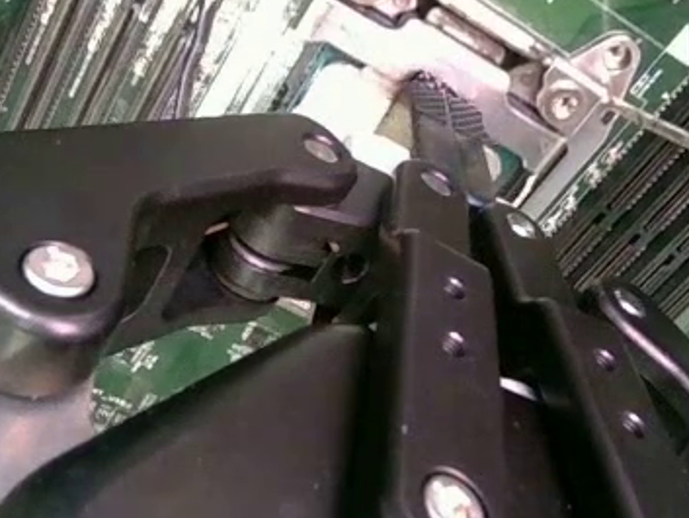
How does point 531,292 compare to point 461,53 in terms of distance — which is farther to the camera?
point 461,53

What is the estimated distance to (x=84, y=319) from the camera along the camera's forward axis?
0.068 meters

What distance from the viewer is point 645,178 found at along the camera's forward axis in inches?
6.41

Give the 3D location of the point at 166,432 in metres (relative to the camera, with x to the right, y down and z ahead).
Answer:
(-0.015, 0.014, 0.066)

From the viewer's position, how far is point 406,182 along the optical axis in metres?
0.116

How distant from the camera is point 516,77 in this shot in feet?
0.498

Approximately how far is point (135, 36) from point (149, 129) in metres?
0.063

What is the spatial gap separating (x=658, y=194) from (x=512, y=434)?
0.099 meters

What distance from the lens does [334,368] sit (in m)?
0.083

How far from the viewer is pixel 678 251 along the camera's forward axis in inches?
6.82

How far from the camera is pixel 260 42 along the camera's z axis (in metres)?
0.150

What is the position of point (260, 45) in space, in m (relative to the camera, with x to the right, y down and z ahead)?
(-0.017, -0.042, 0.151)

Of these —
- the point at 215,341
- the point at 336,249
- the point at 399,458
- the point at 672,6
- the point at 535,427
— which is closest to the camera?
the point at 399,458

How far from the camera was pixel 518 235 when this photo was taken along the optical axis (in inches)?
4.83

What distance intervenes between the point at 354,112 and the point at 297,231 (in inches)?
2.03

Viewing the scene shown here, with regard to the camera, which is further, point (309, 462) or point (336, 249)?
point (336, 249)

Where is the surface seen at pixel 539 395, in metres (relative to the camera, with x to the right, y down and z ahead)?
(0.024, 0.016, 0.095)

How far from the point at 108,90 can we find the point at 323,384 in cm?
10.1

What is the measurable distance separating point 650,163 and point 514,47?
0.041m

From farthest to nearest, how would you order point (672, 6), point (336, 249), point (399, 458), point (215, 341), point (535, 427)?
point (215, 341), point (672, 6), point (336, 249), point (535, 427), point (399, 458)

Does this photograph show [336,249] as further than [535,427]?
Yes

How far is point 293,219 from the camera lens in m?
0.107

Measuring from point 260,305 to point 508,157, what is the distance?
6.9 cm
